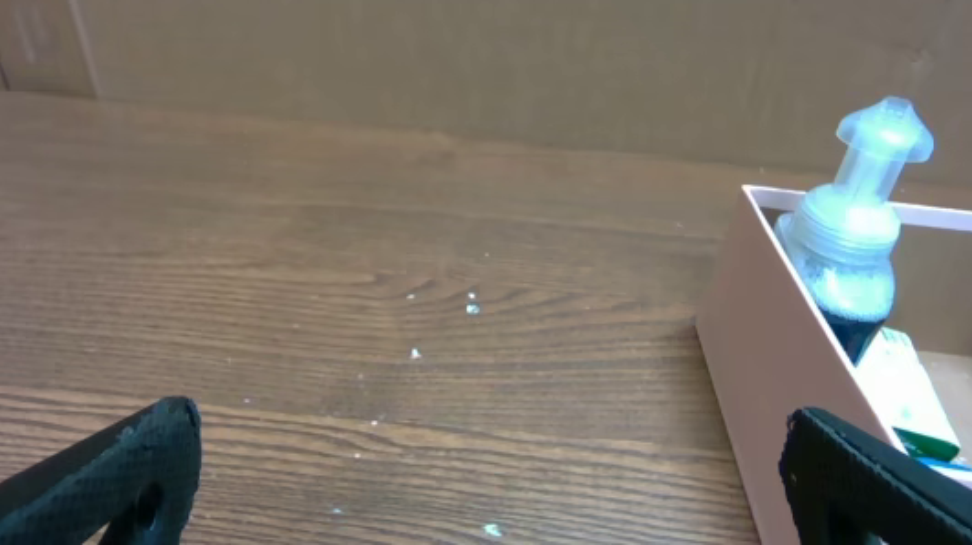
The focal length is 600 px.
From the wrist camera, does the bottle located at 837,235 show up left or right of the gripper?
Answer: Right
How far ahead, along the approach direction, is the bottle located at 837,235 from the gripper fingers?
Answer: 157 millimetres
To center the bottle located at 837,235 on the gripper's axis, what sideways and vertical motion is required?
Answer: Right 148 millimetres and down 48 millimetres
